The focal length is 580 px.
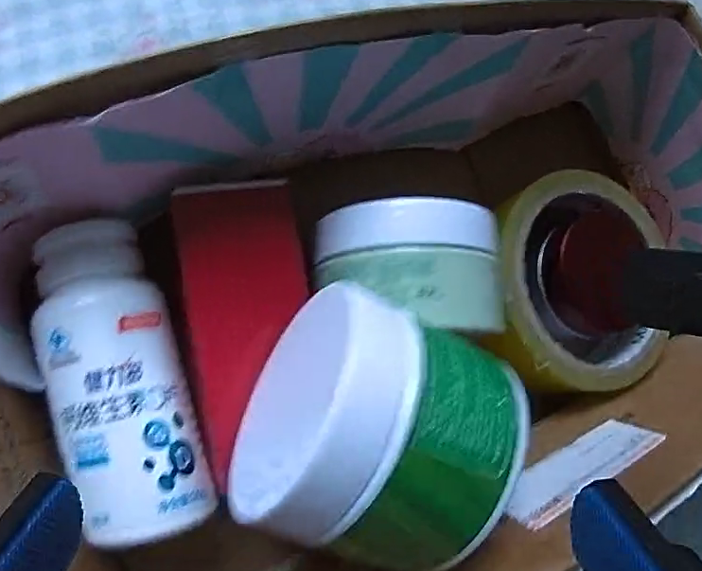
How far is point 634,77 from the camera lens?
0.803ft

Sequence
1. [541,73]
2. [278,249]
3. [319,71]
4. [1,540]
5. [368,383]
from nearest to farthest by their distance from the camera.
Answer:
1. [1,540]
2. [368,383]
3. [319,71]
4. [278,249]
5. [541,73]

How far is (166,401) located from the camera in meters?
0.17

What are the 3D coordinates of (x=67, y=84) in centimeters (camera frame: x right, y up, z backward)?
(-7.1, 5.2, -12.9)

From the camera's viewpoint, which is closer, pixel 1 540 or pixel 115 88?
pixel 1 540

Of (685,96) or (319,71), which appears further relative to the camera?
(685,96)

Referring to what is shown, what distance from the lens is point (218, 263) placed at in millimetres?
185

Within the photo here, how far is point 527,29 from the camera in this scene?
0.18 metres

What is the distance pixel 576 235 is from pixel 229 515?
0.574 feet

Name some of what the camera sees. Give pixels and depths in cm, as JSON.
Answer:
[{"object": "white pill bottle", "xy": [115, 388], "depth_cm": 16.2}, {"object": "red box", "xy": [238, 313], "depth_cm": 18.3}, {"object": "pale green jar", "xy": [410, 265], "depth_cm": 17.9}]

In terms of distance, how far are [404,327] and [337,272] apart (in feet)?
0.14

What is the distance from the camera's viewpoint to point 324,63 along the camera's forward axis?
0.17 metres

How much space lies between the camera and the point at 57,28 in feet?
0.74

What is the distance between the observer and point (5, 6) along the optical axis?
0.22 m

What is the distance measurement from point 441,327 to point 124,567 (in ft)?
0.48

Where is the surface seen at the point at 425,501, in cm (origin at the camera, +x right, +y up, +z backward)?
(1.9, -5.4, -13.8)

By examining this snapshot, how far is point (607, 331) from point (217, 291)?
155mm

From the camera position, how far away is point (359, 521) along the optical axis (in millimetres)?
138
